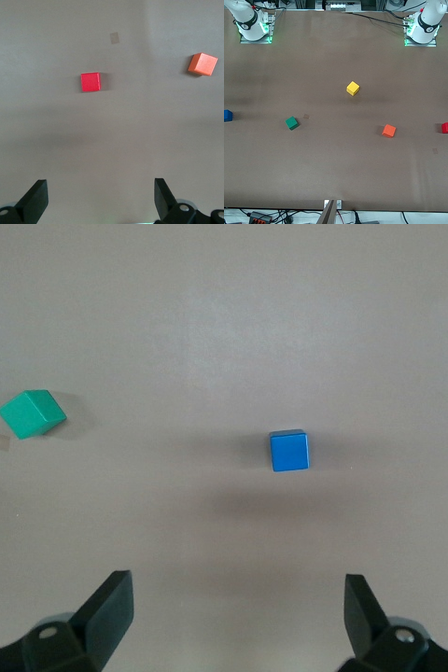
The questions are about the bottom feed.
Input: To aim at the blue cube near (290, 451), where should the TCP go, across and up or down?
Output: Right 4.8cm, up 1.9cm.
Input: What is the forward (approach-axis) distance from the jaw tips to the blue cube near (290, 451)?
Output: About 33.4cm.
